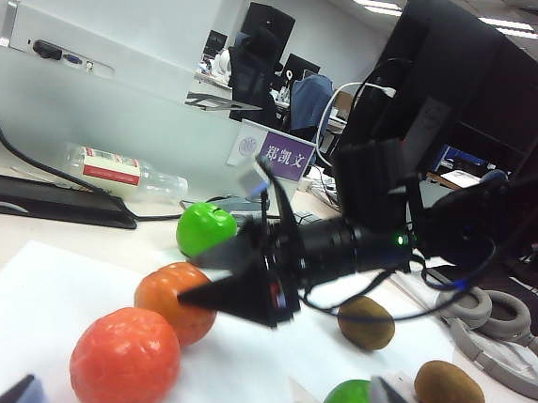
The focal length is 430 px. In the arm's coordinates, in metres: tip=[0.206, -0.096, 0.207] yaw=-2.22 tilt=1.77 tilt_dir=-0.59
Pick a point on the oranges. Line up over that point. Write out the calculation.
Oranges: at (125, 362)
Going straight down, the gripper lands: below the picture
Gap right in the picture ≈ -0.031 m
Gap up in the picture ≈ 0.163 m
Picture right, in the arm's axes = (cos(yaw), sin(yaw)) = (cos(-2.22), sin(-2.22)) = (-0.605, -0.797)
Picture up, in the arm's axes = (-sin(yaw), cos(yaw)) = (0.797, -0.605)
Move = gap right × picture right + gap up × picture up = -0.031 × (-0.605, -0.797) + 0.163 × (0.797, -0.605) = (0.149, -0.074) m
Target = tip + move = (0.206, -0.096) + (0.149, -0.074) = (0.355, -0.170) m
Length of the move = √(0.149² + (-0.074)²) = 0.166 m
Lined up before the move (within 0.02 m)? 0.166 ≥ 0.02, so no
